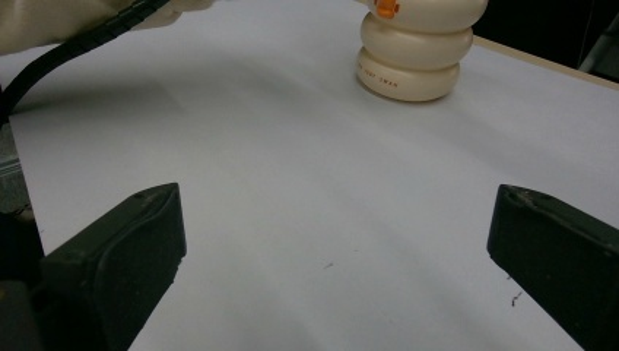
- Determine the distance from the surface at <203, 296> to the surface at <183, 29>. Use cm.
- About 39.1cm.
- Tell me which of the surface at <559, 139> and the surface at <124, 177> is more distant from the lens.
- The surface at <559, 139>.
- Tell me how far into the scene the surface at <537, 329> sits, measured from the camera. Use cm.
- About 15.1cm.
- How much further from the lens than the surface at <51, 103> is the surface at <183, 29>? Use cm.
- About 14.2cm.
